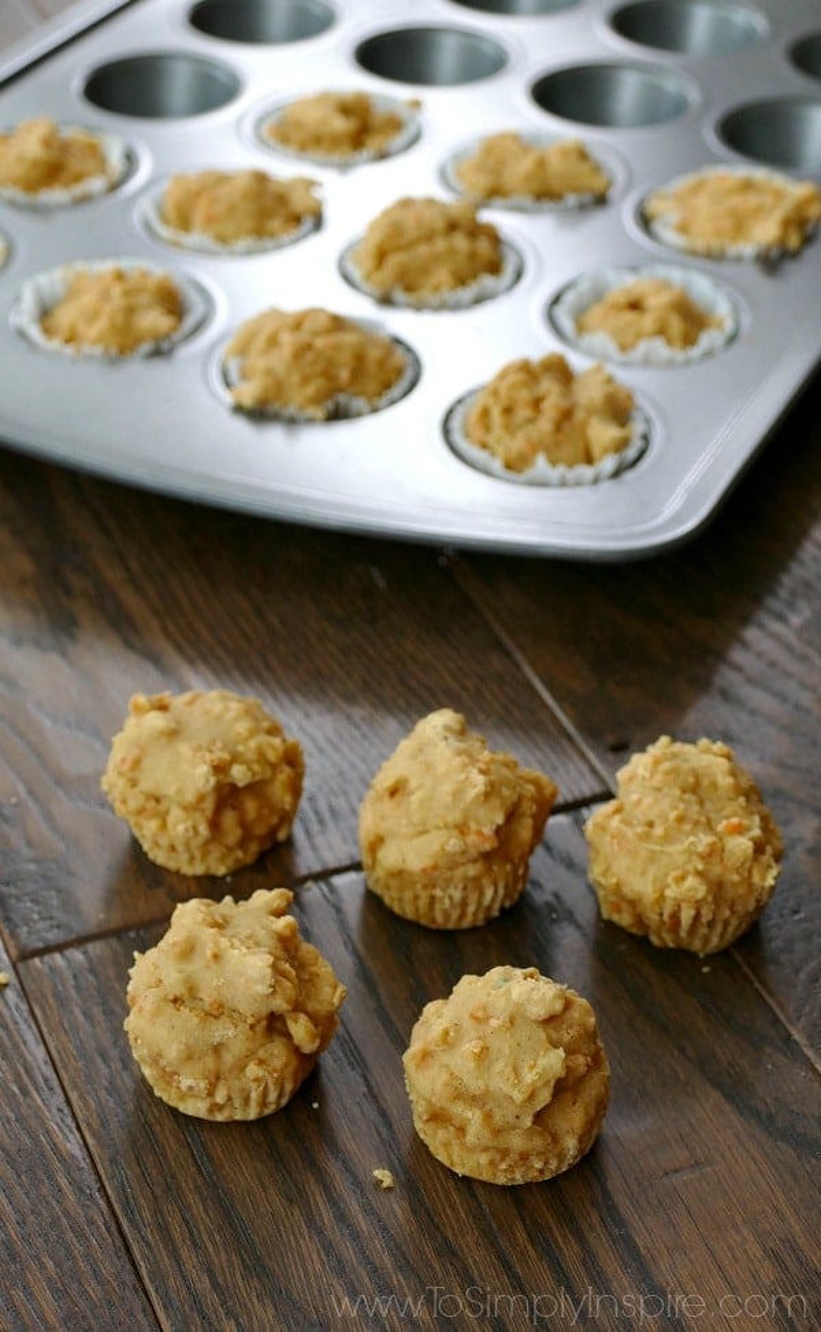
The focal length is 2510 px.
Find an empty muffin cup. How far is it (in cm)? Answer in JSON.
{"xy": [613, 95], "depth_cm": 81.6}
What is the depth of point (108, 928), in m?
0.537
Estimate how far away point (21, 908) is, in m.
0.540
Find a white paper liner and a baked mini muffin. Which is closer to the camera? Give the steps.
White paper liner: at (541, 463), depth: about 62.1 cm
Baked mini muffin: at (231, 1006), depth: about 49.6 cm
Depths: 49.6 < 62.1
Answer: baked mini muffin
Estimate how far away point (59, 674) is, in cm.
59.7
